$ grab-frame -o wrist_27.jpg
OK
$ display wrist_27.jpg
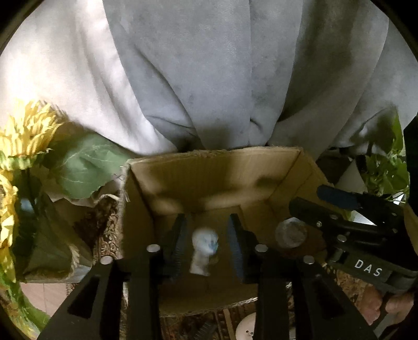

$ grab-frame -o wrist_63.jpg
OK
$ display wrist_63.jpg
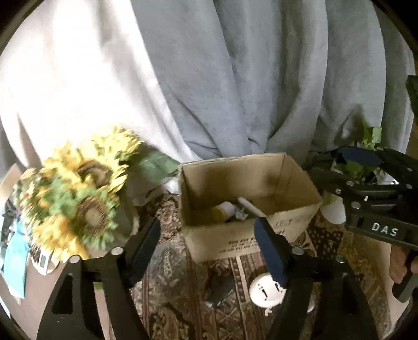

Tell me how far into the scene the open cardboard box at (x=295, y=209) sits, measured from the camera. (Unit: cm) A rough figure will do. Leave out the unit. 21
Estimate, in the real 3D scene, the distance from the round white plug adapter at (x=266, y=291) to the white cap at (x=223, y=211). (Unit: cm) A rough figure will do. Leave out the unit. 19
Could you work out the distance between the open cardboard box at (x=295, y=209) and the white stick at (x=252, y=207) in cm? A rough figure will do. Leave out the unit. 14
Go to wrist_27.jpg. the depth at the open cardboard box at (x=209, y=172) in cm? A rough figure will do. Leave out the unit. 20
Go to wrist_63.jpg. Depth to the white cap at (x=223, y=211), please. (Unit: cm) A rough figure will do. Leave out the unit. 34
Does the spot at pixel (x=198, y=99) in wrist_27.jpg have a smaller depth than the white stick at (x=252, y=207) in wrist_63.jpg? yes
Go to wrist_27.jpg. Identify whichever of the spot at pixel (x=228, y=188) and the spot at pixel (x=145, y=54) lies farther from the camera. spot at pixel (x=228, y=188)
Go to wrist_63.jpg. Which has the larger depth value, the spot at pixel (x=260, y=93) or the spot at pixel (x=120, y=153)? spot at pixel (x=260, y=93)
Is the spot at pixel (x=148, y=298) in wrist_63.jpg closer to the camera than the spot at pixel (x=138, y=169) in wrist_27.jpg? no
